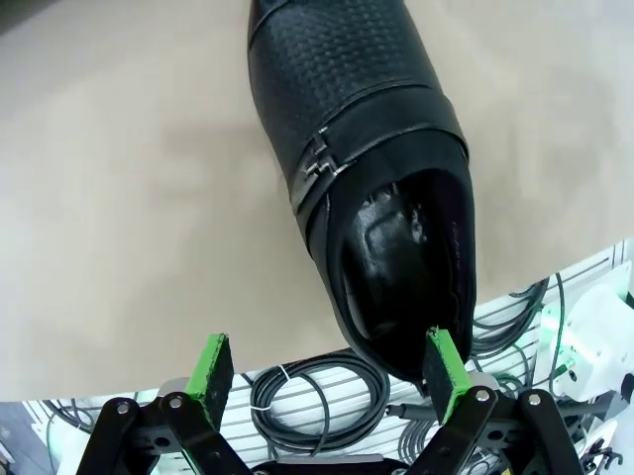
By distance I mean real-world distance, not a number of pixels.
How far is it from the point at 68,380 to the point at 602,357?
0.64m

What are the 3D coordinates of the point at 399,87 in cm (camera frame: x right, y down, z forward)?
(3.5, -6.4, 13.8)

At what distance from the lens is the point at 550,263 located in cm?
26.0

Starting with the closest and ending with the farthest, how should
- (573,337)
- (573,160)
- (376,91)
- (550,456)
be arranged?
(550,456), (376,91), (573,160), (573,337)

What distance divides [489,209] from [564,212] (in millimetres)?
82

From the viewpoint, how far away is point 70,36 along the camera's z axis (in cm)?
16.6

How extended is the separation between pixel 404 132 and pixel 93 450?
14.6 cm

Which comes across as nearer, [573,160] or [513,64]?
[513,64]

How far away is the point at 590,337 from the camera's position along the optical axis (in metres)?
0.40

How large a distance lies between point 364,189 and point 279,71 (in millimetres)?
78

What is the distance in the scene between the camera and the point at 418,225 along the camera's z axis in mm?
159

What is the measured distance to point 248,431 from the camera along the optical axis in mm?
437

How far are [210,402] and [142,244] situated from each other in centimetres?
14.3

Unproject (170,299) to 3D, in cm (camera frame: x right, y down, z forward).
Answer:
(-9.8, 4.0, 22.5)

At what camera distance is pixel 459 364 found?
0.11 meters

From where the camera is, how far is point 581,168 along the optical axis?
24.0cm

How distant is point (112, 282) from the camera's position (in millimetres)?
216

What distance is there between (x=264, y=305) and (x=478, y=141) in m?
0.18

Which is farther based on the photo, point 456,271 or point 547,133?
point 547,133

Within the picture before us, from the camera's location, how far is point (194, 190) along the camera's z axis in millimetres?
208

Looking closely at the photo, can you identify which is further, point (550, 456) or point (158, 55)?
point (158, 55)

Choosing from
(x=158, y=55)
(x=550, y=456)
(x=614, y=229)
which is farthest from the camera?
(x=614, y=229)

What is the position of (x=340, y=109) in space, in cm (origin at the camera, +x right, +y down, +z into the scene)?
(1.0, -5.4, 14.2)
